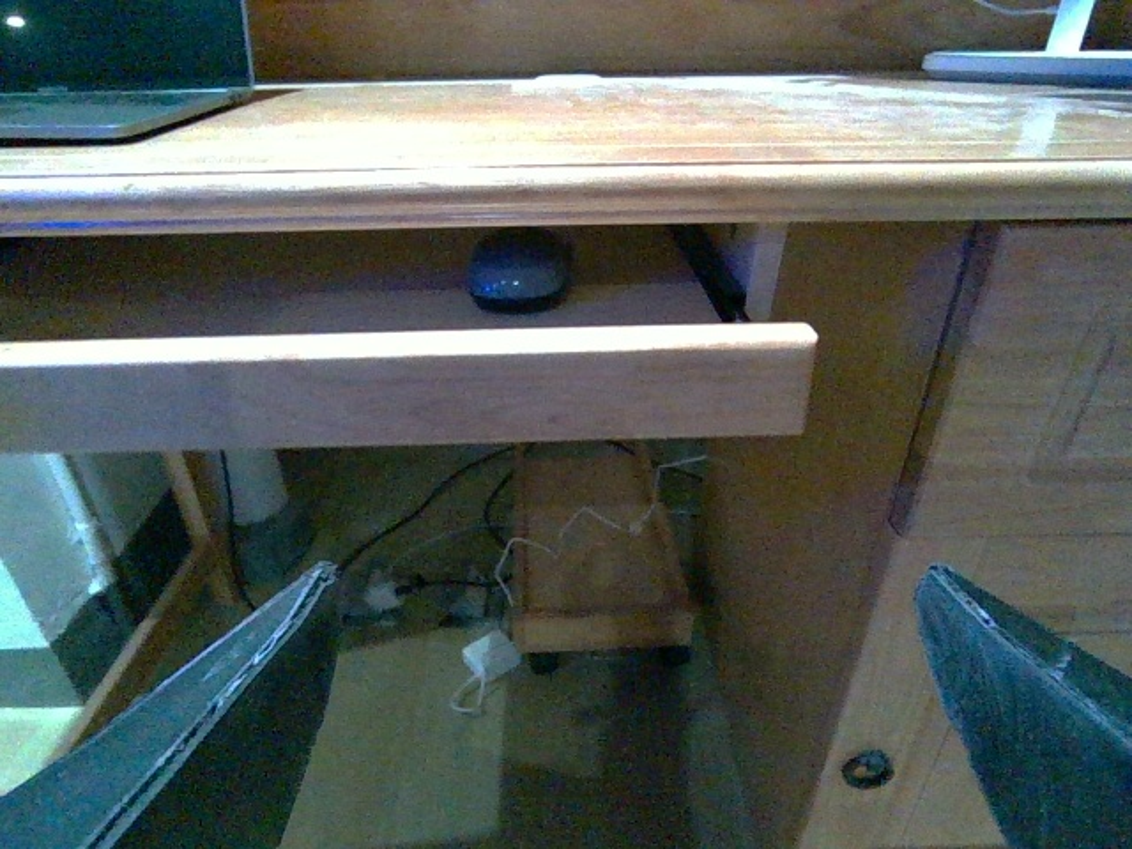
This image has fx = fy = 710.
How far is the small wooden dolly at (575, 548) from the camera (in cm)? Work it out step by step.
Physical span ≈ 25.9 cm
Opposite edges: (509, 551), (675, 545)
Apparent span = √((675 - 509)² + (551 - 545)²) = 166 px
Distance from the camera = focal length · physical span / apparent span = 710 · 25.9 / 166 = 110.8 cm
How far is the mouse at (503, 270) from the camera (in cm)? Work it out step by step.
Physical span ≈ 5.0 cm
Opposite edges: (467, 270), (570, 270)
Apparent span = 570 - 467 = 103 px
Distance from the camera = focal length · physical span / apparent span = 710 · 5.0 / 103 = 34.5 cm
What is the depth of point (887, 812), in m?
0.599
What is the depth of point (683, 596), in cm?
101.2
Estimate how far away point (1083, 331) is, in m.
0.359
